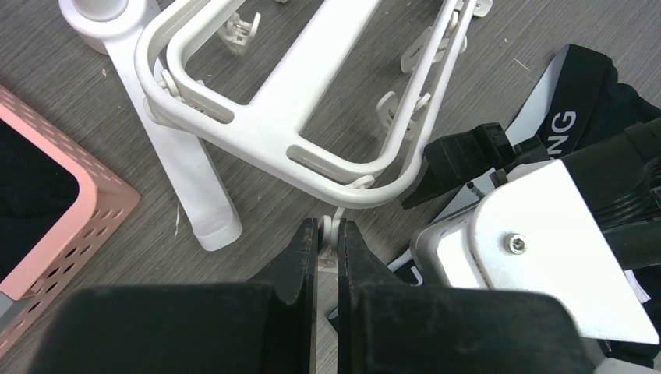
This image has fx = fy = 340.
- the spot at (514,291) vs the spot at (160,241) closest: the spot at (514,291)
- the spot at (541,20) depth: 29.7 cm
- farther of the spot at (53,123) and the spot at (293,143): the spot at (53,123)
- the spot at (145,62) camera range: 12.6 cm
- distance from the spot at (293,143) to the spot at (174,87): 5.1 cm
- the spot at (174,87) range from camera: 13.0 cm
